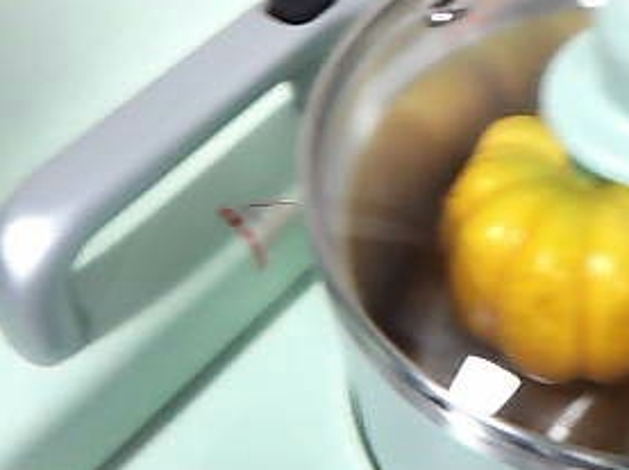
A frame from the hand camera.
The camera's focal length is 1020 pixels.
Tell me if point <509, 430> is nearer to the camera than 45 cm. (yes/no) Yes.
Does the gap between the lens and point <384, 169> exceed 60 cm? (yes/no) No.
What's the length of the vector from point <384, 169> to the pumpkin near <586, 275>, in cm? About 5.9 cm.
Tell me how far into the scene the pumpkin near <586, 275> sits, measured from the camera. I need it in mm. About 254 mm.
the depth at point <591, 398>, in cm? About 28.4 cm.
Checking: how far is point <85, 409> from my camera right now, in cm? About 27.6 cm.
